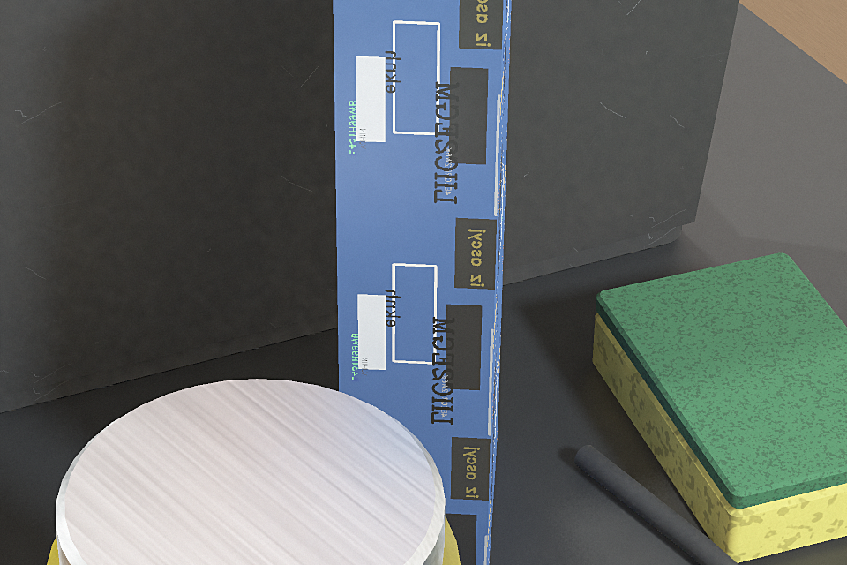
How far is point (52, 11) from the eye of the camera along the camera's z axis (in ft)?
2.066

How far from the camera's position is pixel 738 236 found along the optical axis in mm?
795

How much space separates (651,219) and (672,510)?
0.400ft

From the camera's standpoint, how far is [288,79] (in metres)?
0.677

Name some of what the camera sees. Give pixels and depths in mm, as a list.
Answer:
- sponge (737, 397): 691 mm

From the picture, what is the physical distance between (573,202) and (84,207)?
15.4 cm

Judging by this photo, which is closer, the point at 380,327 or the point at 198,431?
the point at 198,431

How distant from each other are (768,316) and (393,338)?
0.161m

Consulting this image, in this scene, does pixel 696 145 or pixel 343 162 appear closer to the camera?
pixel 343 162

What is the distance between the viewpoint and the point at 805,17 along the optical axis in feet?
6.411

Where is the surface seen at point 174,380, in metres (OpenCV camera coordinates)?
(-0.070, 0.028, 0.736)

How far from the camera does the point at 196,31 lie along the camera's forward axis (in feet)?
2.141

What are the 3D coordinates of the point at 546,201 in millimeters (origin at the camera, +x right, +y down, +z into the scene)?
(36, -23, 752)

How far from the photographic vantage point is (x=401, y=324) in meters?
0.593

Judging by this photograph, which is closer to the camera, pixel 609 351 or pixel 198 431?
pixel 198 431

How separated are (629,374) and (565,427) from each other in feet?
0.077

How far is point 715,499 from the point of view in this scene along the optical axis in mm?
673

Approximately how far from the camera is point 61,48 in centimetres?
63.9
